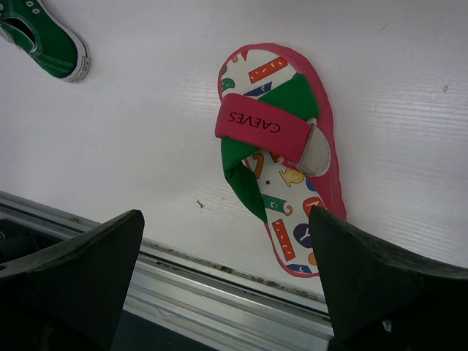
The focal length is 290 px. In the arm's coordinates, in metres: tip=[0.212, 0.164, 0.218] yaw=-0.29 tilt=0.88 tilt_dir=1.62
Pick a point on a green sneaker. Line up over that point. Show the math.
Green sneaker: at (28, 25)
Spot straight below the gripper: (289, 187)
Offset right in the picture: about -0.329 m
Offset up in the picture: about 0.209 m
Picture right, in the arm's axes = (cos(yaw), sin(yaw)) = (cos(-0.29), sin(-0.29)) = (0.958, -0.286)
Picture up, in the arm's axes = (-sin(yaw), cos(yaw)) = (0.286, 0.958)
Move = offset right * picture right + offset up * picture up = -0.329 * (0.958, -0.286) + 0.209 * (0.286, 0.958) = (-0.255, 0.294) m
New position = tip + move = (0.212, 0.164) + (-0.255, 0.294) = (-0.043, 0.458) m
Distance to move = sqrt((-0.255)^2 + 0.294^2) = 0.389 m
Lined up to begin with (within 0.02 m)? 0.389 >= 0.02, so no
